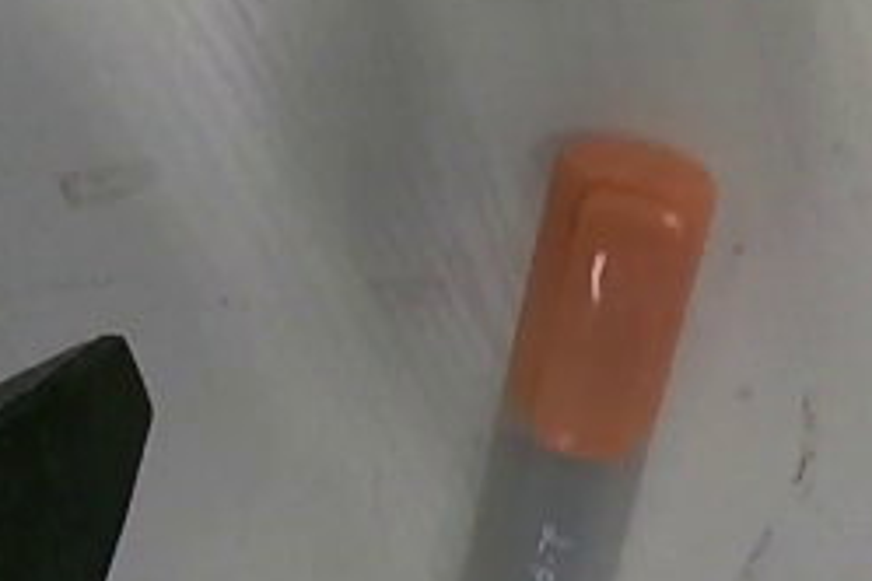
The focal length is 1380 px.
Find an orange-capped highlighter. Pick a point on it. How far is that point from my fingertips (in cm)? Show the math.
Where the fingertips would meet: at (534, 372), depth ≈ 14.9 cm
Orange-capped highlighter: at (576, 484), depth ≈ 20.5 cm
Forward = object depth - fingertip depth = 20.5 - 14.9 = 5.6 cm
Right of the fingertips ≈ 0.4 cm
Down from the fingertips ≈ 2.3 cm
Straight-line distance = √(forward² + right² + down²) = √(5.6² + 0.4² + 2.3²) = 6.1 cm
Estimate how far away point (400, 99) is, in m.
0.201
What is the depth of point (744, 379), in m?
0.215
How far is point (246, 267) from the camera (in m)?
0.210
